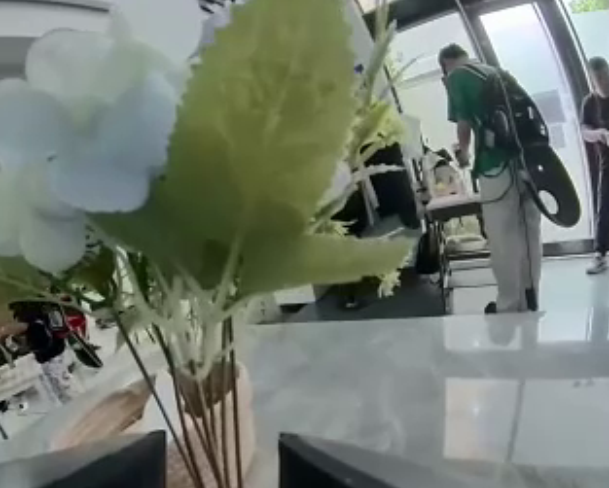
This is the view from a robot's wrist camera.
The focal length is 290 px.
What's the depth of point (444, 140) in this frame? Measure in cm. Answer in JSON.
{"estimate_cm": 306.8}
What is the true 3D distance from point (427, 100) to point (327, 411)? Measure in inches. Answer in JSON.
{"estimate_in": 137.8}
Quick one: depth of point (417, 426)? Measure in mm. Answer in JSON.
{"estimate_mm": 267}
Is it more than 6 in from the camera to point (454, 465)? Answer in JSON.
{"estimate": true}
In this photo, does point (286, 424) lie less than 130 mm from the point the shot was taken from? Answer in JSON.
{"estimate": false}
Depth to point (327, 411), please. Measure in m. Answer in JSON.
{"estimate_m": 0.314}
